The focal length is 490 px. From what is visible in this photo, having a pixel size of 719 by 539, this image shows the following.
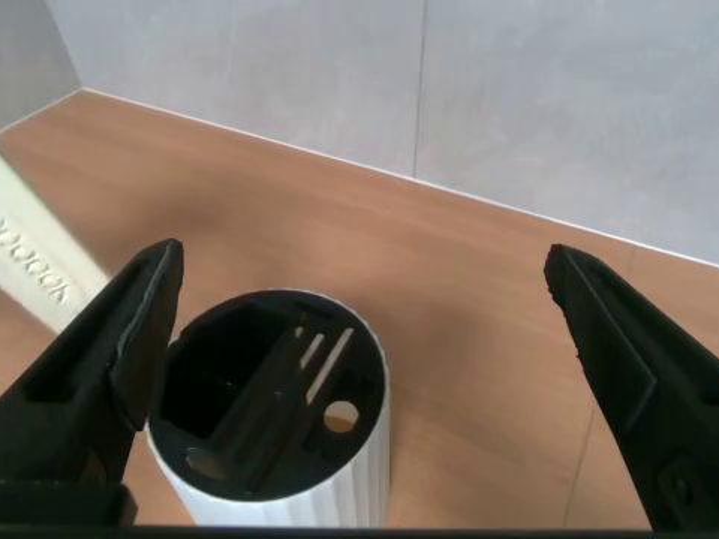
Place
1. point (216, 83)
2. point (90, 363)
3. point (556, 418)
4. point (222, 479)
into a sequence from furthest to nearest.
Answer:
point (216, 83) > point (556, 418) > point (222, 479) > point (90, 363)

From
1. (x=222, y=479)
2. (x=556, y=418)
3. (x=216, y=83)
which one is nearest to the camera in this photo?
(x=222, y=479)

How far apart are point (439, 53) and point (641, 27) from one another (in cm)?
21.7

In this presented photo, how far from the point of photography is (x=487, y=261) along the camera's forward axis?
638 mm

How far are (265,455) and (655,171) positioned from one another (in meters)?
0.559

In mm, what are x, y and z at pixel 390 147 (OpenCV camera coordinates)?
(46, -187, 752)

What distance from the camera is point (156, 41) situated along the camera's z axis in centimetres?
83.9

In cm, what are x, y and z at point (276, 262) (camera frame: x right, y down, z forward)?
(-11.2, -0.9, 65.2)

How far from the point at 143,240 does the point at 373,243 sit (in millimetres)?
328

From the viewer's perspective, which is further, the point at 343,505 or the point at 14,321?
the point at 14,321

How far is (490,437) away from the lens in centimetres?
47.5

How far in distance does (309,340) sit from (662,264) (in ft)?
1.719

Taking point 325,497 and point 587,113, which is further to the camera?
point 587,113

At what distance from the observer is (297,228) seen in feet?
2.296

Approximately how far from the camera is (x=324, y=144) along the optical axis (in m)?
0.811

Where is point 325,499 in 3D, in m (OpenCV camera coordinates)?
(-0.018, 0.123, 0.261)

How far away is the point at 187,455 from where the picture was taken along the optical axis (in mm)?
261

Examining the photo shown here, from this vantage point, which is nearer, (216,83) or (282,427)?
(282,427)

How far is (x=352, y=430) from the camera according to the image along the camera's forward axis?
10.73 inches

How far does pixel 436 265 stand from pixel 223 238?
0.299 metres

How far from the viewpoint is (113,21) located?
2.821 ft

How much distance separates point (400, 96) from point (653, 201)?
34.8cm

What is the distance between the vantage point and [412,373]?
0.524 m
